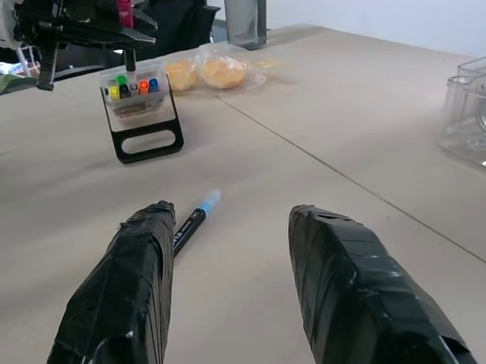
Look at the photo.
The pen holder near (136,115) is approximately 7.9 cm in width.
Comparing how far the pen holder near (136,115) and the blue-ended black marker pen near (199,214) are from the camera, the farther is the pen holder.
